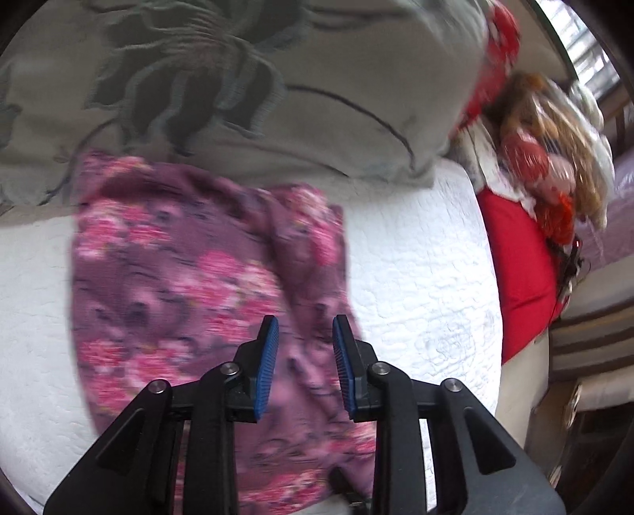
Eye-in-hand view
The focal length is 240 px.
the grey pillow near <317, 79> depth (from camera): 138 millimetres
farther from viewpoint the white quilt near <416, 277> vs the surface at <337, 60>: the white quilt near <416, 277>
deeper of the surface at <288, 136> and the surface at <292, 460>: the surface at <288, 136>
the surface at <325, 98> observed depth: 152 millimetres
